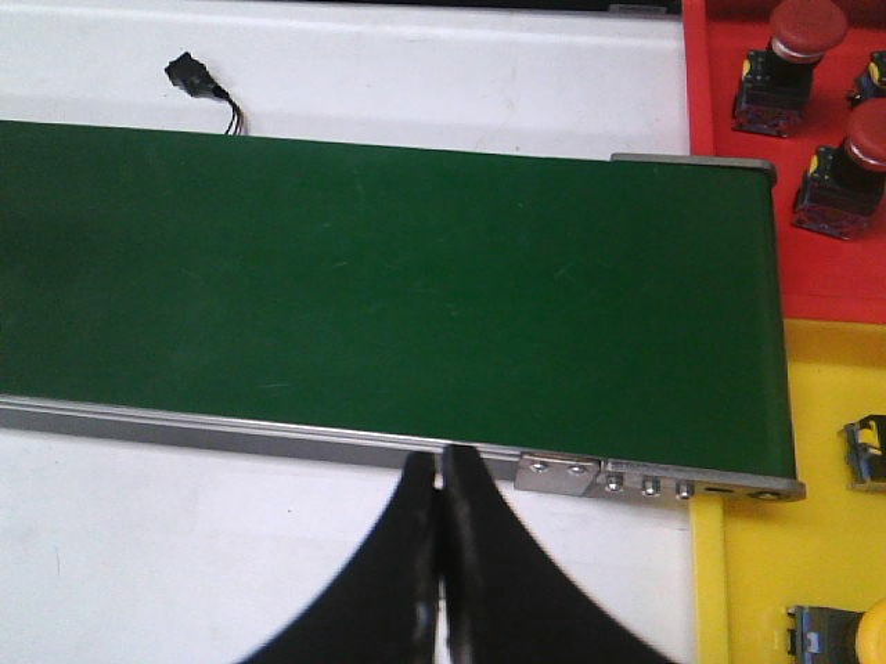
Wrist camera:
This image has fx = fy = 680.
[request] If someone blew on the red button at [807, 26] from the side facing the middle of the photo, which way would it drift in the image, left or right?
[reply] right
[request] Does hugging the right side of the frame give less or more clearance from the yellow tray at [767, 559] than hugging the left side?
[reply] less
